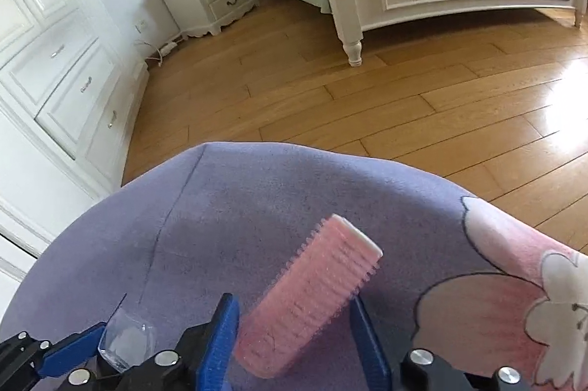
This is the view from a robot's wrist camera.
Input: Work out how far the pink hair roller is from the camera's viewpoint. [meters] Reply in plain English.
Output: The camera sees the pink hair roller at a depth of 0.113 meters.
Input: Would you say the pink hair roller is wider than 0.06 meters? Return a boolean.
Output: false
